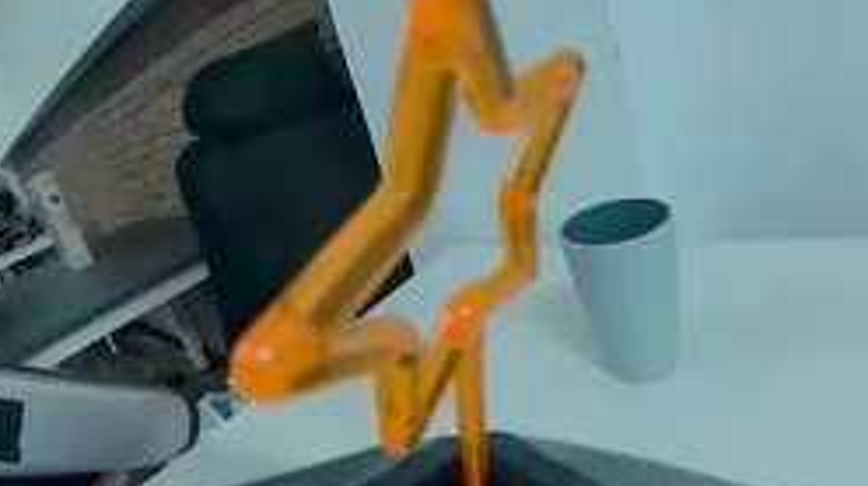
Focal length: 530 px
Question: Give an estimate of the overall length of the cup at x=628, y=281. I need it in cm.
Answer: It comes to about 13.0cm.

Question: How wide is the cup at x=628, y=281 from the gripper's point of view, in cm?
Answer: It measures about 6.5cm.

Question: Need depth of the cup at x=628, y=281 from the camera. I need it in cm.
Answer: It's 32.5cm away.

